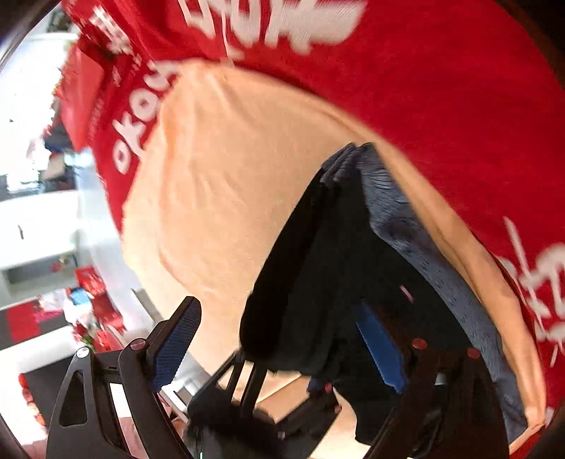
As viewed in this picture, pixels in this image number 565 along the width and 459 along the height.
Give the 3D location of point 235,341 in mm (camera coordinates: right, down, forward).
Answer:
(-68, 159, 305)

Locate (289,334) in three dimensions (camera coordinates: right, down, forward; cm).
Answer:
(1.0, 9.0, 19.0)

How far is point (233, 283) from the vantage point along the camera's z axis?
29.0 centimetres

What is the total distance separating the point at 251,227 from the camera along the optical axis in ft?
0.86

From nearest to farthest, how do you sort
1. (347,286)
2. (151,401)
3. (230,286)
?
(151,401)
(347,286)
(230,286)

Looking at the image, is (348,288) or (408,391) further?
(348,288)

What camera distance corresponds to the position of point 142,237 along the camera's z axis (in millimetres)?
402

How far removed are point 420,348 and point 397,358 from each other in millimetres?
11

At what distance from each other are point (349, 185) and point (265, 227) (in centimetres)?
10.8

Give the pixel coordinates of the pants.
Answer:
[317, 282]

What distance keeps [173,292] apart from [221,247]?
0.17 metres

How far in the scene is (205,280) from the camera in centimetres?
31.7

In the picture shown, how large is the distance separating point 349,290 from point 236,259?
0.15 metres

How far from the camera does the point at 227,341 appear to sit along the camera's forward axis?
1.030ft

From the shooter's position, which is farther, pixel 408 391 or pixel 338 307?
pixel 338 307

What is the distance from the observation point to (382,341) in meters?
0.08

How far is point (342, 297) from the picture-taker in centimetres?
19.7

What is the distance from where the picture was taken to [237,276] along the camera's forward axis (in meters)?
0.28
